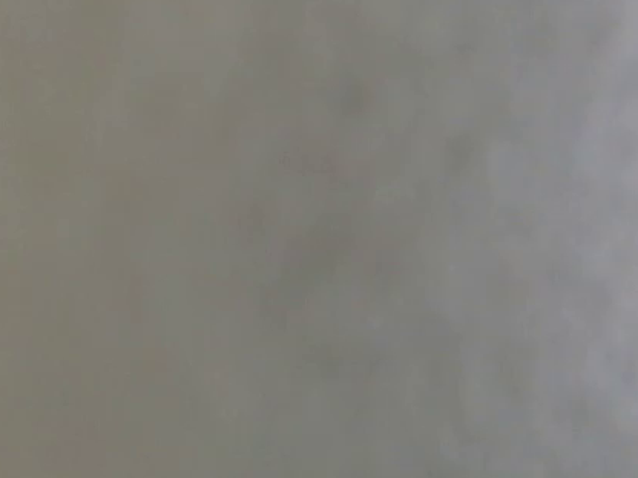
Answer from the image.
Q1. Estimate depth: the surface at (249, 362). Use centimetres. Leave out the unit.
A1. 4.0

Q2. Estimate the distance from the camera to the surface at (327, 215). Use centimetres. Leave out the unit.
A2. 4.0

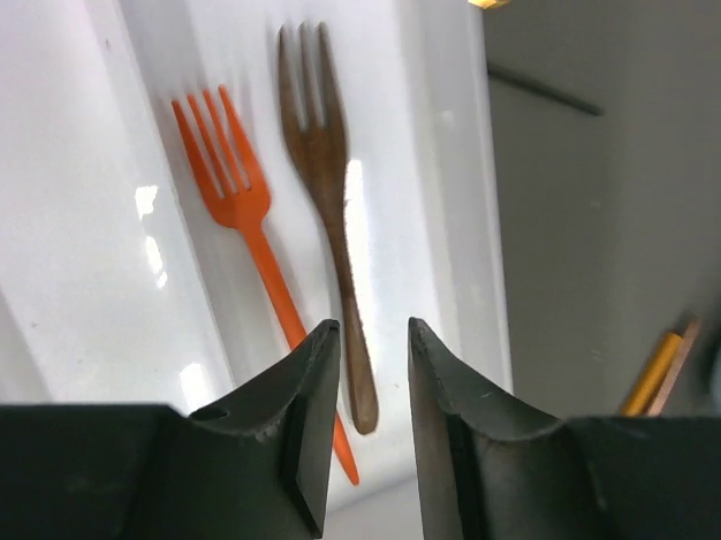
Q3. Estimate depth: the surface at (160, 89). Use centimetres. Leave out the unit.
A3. 15.0

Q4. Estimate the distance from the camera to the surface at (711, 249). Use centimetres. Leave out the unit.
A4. 26.2

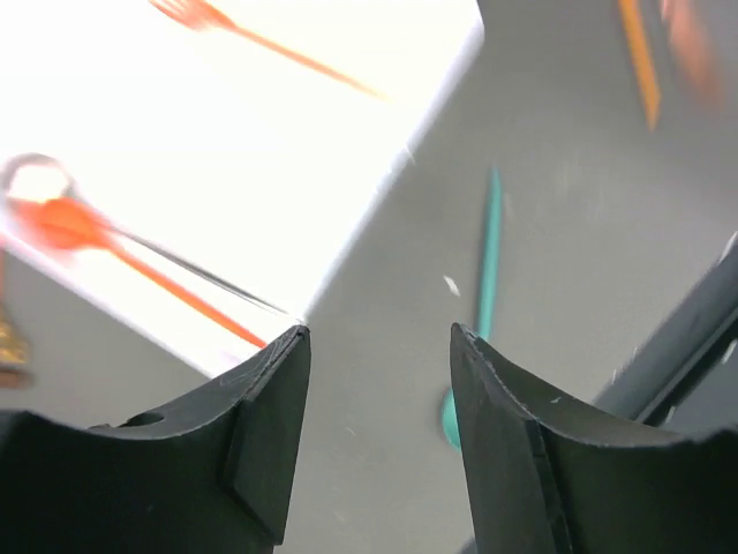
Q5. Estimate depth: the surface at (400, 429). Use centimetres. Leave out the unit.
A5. 30.9

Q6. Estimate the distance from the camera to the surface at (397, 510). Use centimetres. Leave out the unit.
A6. 31.1

